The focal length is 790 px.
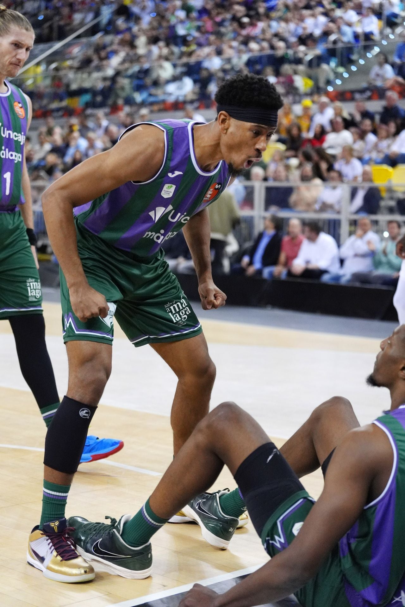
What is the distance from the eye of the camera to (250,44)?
1642cm

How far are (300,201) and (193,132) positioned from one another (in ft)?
28.3

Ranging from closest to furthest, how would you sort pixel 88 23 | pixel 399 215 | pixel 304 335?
1. pixel 304 335
2. pixel 399 215
3. pixel 88 23

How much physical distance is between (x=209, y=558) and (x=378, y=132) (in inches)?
420

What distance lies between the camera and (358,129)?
12906 mm

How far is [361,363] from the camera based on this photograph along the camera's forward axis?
6852mm

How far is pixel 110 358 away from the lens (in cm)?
277

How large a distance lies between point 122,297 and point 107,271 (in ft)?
0.37

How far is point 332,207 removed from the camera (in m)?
11.1

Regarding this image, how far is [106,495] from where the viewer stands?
11.3 ft

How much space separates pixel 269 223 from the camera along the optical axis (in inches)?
448

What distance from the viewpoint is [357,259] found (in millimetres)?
10500

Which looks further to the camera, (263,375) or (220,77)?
(220,77)

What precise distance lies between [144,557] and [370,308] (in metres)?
8.10

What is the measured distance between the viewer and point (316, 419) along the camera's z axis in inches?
96.5

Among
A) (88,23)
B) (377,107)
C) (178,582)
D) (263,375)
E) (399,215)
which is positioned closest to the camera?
(178,582)

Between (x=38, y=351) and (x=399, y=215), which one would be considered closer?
(x=38, y=351)

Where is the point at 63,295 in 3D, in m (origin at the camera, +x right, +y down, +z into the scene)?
(-0.50, -0.03, 2.84)

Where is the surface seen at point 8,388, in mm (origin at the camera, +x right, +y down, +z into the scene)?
(-1388, 609, 5609)

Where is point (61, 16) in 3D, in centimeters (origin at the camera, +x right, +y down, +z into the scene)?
(-398, -810, 2220)

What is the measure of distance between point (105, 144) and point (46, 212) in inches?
529

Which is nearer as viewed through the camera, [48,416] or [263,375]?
[48,416]

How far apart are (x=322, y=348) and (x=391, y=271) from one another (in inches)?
115
